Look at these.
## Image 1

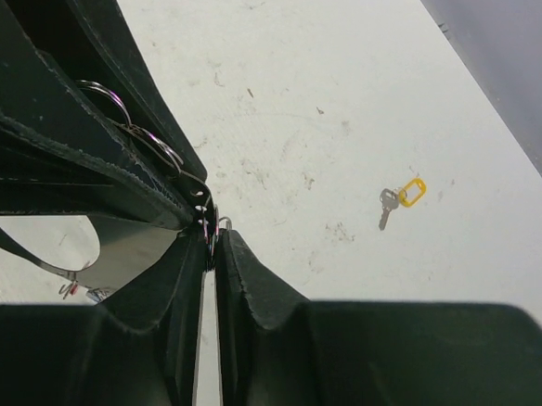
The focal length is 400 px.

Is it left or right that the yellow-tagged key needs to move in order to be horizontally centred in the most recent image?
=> Left.
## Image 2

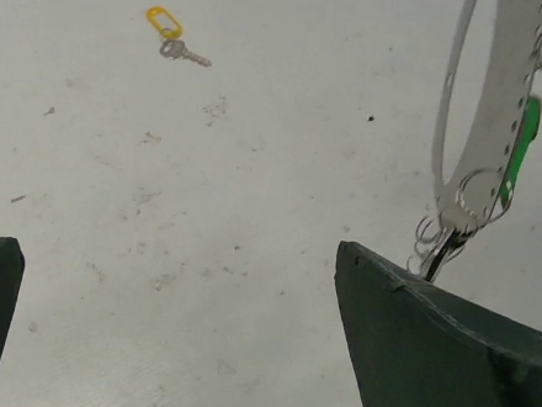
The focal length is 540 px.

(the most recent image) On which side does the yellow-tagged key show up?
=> Left.
